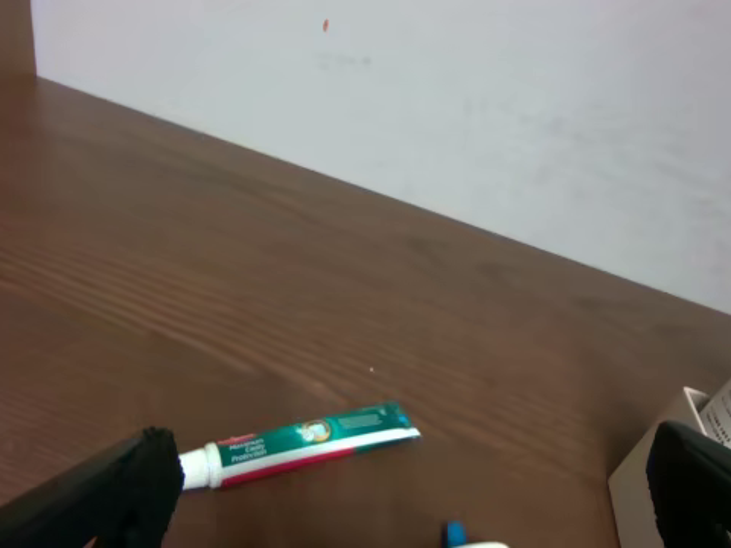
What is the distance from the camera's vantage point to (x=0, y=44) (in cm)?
58.2

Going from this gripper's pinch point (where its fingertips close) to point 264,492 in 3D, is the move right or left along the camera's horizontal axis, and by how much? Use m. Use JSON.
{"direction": "left", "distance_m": 0.059}

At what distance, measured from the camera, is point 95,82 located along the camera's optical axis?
2.052 feet

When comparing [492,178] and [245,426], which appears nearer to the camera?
[245,426]

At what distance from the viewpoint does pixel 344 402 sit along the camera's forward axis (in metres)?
0.325

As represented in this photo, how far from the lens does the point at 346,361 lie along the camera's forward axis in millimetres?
358

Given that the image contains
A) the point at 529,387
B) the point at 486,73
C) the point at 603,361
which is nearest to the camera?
the point at 529,387

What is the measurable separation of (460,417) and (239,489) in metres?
0.153

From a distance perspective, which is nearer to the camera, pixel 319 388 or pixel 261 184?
pixel 319 388

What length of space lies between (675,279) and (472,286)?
0.288 meters

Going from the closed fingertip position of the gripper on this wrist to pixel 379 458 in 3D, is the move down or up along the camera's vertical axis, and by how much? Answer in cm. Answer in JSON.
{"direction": "down", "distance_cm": 7.6}

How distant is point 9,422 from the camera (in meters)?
0.262

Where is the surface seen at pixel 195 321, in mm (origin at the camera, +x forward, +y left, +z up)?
(354, 118, -34)

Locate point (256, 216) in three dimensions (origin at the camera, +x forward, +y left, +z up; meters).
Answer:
(0.496, 0.106, 0.056)

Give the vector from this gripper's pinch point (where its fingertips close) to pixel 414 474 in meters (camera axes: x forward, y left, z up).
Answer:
(0.196, -0.023, -0.085)

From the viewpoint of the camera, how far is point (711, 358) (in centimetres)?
48.8

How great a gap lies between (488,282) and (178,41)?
439 mm

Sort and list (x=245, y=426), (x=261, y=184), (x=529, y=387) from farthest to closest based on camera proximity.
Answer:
1. (x=261, y=184)
2. (x=529, y=387)
3. (x=245, y=426)

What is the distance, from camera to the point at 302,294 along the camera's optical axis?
411 mm

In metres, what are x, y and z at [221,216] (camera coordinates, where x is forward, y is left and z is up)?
(0.480, 0.135, 0.054)

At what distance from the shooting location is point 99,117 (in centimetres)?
59.2

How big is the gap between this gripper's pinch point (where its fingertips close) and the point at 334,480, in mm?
200

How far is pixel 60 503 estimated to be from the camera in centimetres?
6.7

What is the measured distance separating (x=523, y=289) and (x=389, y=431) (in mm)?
270

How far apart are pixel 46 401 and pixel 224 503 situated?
0.373ft

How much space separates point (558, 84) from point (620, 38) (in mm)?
70

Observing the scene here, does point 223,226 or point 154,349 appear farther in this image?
point 223,226
